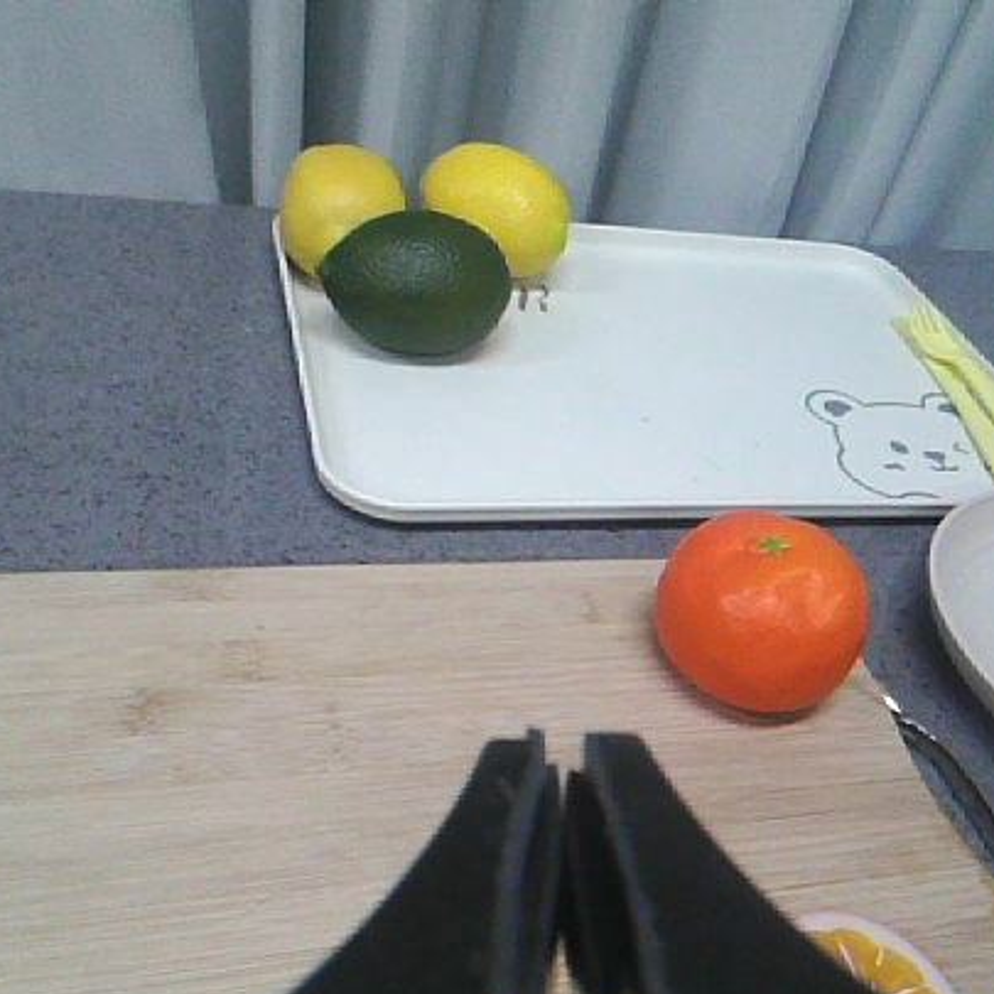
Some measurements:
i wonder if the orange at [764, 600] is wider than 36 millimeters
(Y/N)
Y
